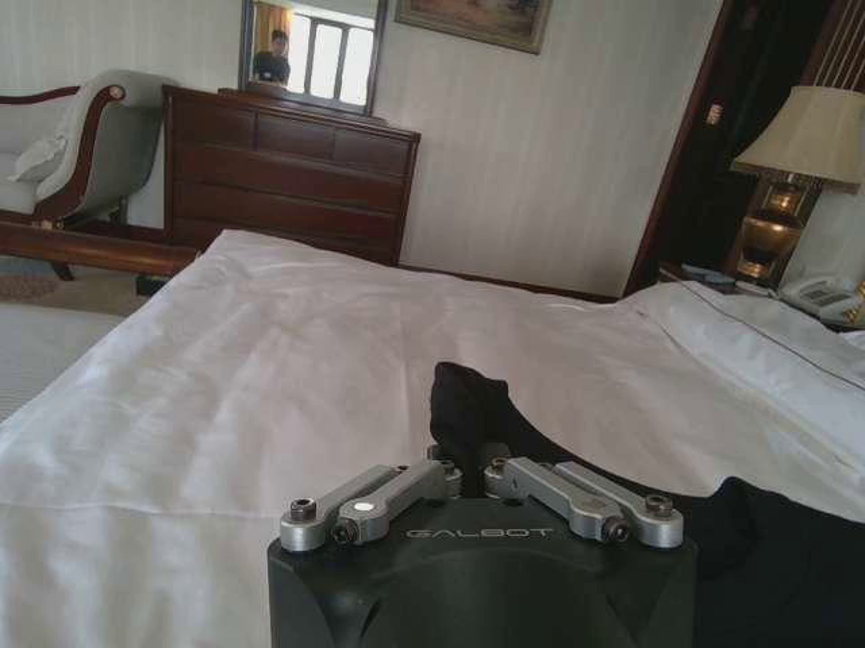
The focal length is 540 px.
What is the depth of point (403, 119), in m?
2.957
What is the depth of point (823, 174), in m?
1.846
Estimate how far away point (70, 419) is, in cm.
54.6
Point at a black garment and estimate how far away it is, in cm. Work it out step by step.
Position in the image: (268, 68)
Endpoints: (253, 63), (288, 71)
Size in pixels = sqrt((288 - 253)^2 + (71 - 63)^2) = 36 px
Real size: about 18.0 cm
Distance = focal length * real size / size in pixels = 540 * 18.0 / 36 = 270.0 cm
